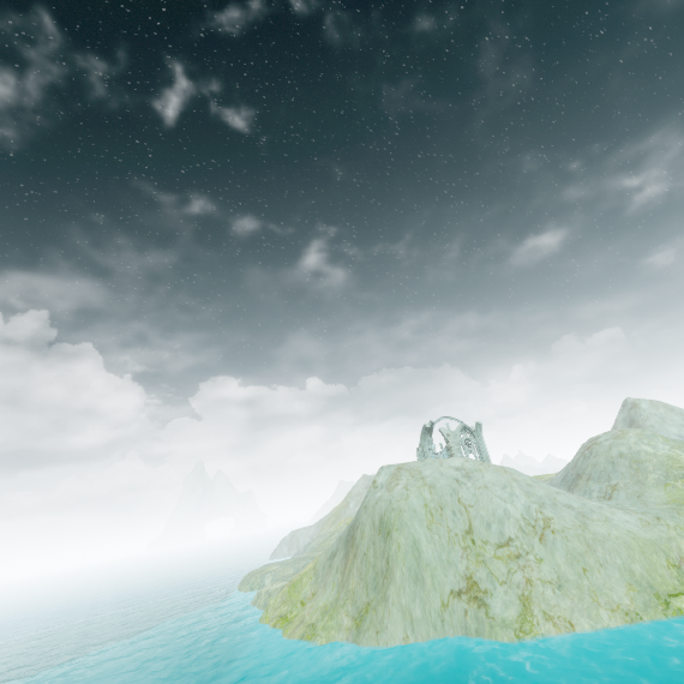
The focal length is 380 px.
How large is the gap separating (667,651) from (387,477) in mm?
15638

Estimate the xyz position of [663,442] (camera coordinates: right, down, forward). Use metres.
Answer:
(21.92, 7.02, 26.21)

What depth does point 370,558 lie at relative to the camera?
2402 centimetres

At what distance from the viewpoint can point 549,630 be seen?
57.5 feet

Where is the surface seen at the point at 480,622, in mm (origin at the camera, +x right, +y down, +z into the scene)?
(6695, 13606, 18903)

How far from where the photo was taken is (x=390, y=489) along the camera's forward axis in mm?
26081

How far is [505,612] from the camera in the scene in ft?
61.6

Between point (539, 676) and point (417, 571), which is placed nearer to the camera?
point (539, 676)

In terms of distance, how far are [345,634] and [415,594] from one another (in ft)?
16.4

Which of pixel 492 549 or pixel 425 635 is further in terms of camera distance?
pixel 492 549

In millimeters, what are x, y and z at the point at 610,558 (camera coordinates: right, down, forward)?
(13146, 10729, 19042)

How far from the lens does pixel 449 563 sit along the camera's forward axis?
70.6ft

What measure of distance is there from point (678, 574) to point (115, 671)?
138 feet

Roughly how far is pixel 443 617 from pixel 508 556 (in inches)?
181

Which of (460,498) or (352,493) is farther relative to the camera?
(352,493)

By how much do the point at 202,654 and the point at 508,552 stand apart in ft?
94.5

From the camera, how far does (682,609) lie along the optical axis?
16.8m

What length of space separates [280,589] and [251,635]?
391 centimetres

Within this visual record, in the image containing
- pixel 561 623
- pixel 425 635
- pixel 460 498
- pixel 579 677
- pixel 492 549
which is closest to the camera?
pixel 579 677

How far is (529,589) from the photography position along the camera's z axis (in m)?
19.3

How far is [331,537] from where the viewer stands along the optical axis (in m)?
57.4

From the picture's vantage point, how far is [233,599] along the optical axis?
154 ft

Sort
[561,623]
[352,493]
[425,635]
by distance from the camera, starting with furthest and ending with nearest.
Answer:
[352,493], [425,635], [561,623]
